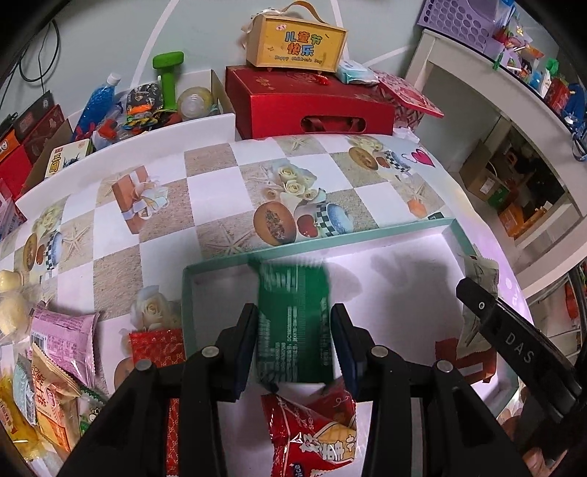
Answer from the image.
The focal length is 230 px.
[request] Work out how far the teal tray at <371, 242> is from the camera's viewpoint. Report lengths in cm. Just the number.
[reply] 20.4
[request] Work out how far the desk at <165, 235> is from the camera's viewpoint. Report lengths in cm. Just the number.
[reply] 19.2
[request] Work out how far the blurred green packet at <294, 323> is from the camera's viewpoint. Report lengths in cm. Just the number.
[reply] 10.1
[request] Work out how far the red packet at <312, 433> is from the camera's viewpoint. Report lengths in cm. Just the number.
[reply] 9.2
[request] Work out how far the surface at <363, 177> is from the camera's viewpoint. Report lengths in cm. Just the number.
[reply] 27.2
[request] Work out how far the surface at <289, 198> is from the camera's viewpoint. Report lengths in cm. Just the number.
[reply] 23.6
